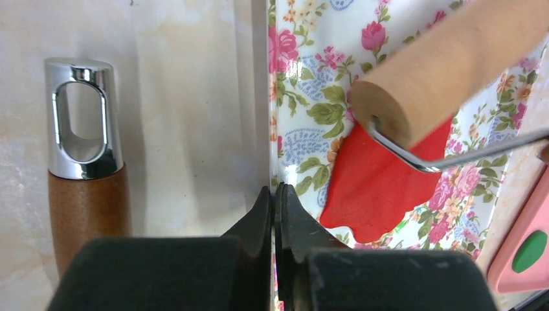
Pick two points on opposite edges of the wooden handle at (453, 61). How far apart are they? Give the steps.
Actual size ≈ 3.5 cm
Edge pixels: (431, 30), (475, 92)
Apparent size = √((475 - 431)² + (92 - 30)²) = 76 px
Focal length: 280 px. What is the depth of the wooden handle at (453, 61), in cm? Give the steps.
Depth = focal length × actual size / apparent size = 280 × 3.5 / 76 = 12.9 cm
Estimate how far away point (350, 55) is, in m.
0.142
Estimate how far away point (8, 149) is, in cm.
9.9
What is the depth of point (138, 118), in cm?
11.4
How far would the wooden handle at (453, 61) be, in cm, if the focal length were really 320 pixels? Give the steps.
Depth = focal length × actual size / apparent size = 320 × 3.5 / 76 = 14.7 cm
